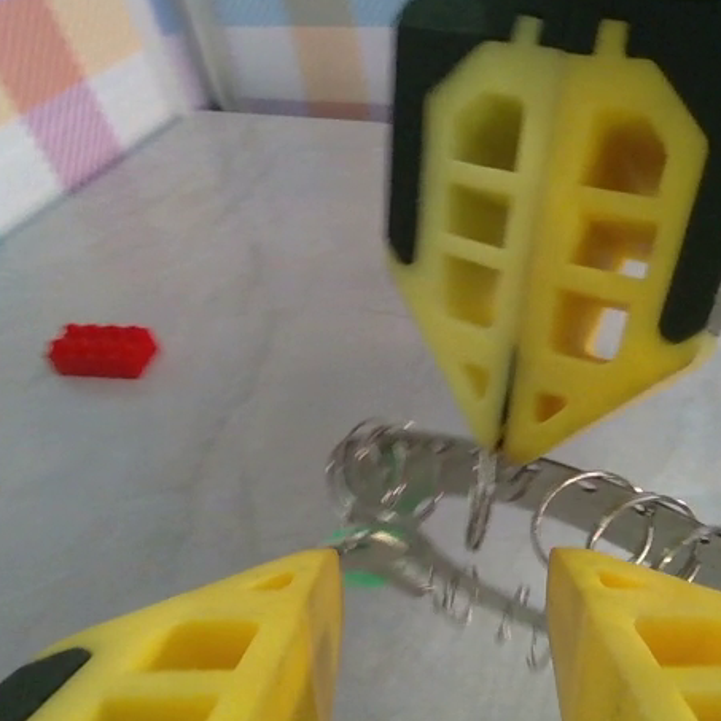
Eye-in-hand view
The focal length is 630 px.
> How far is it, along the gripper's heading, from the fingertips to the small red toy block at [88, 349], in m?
0.31 m
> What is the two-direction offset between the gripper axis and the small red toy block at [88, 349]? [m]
left: 0.24 m and down: 0.11 m
